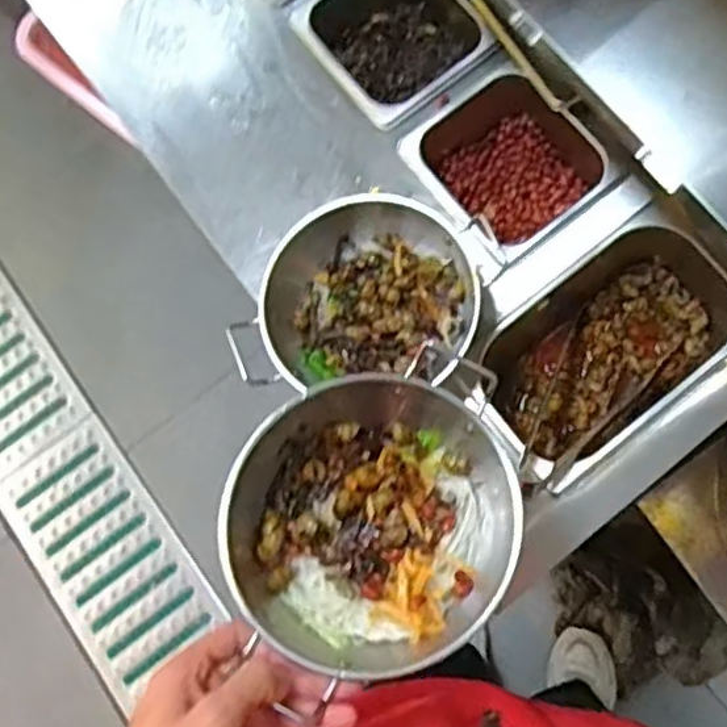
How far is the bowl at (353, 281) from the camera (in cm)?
71.1
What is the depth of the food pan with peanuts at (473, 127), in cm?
80.3
